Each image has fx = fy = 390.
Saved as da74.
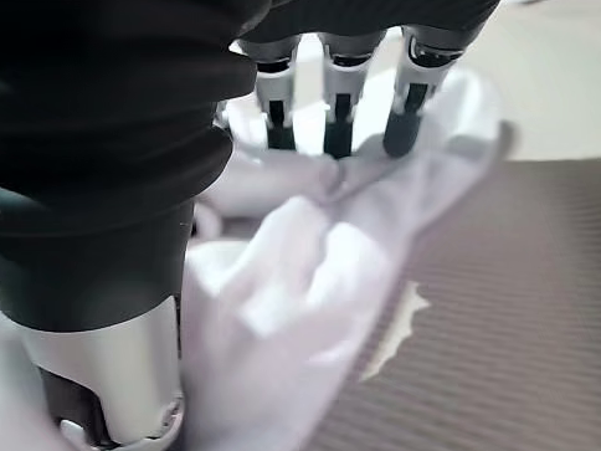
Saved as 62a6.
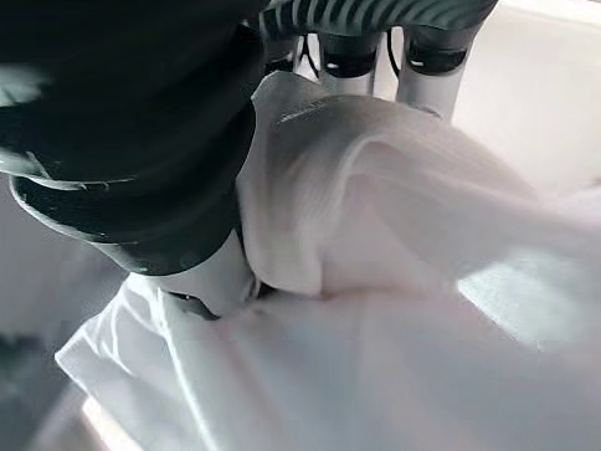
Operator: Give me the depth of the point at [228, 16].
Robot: 63mm
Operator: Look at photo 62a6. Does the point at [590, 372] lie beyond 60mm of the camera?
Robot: yes
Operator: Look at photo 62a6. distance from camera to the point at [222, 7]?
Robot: 61mm
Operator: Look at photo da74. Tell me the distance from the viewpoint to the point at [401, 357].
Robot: 131mm
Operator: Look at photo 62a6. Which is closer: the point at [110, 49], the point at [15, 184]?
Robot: the point at [110, 49]
